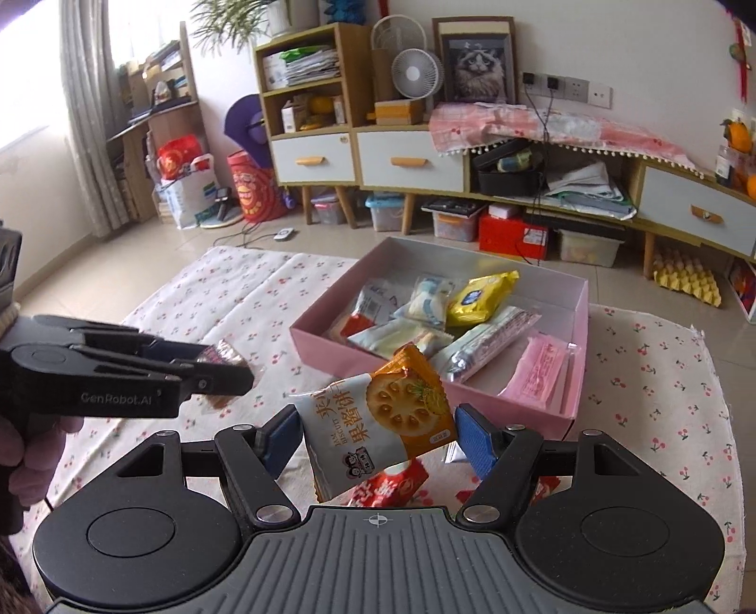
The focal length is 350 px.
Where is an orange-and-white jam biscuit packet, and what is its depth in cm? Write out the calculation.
Pixel: (368, 423)
Endpoints: (308, 450), (442, 388)
Size in pixels = sqrt((442 - 308)**2 + (450 - 388)**2) = 148 px
True size ~ 5.5 cm
Depth = focal length * true size / size in pixels = 350 * 5.5 / 148 = 13.0 cm
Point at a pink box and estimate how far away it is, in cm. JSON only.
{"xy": [557, 295], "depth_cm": 35.9}
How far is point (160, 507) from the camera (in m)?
0.05
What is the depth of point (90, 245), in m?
1.90
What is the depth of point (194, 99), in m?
1.50
